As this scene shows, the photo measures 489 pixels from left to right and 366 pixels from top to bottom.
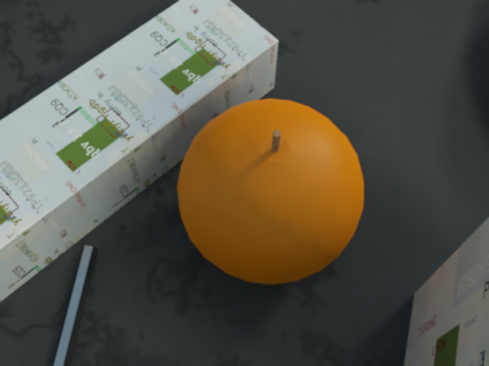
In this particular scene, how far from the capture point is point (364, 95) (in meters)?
0.286

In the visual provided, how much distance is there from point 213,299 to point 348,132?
0.102 m

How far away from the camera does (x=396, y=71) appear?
0.293 m

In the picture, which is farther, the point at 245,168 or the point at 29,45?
the point at 29,45

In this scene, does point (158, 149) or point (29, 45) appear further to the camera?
point (29, 45)

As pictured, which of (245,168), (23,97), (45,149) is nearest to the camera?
(245,168)

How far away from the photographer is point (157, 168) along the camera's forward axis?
0.257m

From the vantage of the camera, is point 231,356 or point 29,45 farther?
point 29,45

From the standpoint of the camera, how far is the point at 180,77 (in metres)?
0.246

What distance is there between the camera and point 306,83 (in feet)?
0.949

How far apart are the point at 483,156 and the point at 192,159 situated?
144 mm

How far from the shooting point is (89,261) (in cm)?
24.0

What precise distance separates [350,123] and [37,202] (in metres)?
0.146

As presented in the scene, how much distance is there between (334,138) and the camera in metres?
0.207

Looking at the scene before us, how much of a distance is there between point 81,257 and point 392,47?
184mm

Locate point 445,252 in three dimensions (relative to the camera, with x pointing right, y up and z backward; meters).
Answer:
(0.086, -0.030, -0.251)

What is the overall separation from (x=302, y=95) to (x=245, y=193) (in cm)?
10.7

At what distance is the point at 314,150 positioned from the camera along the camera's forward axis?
199 millimetres

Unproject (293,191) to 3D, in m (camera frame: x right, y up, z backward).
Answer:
(0.016, -0.003, -0.193)

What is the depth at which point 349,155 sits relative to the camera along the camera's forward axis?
209mm

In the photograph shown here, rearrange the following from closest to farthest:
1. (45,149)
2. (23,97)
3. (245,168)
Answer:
1. (245,168)
2. (45,149)
3. (23,97)

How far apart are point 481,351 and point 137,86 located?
163 millimetres

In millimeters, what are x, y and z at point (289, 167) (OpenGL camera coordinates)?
(15, 5, -195)
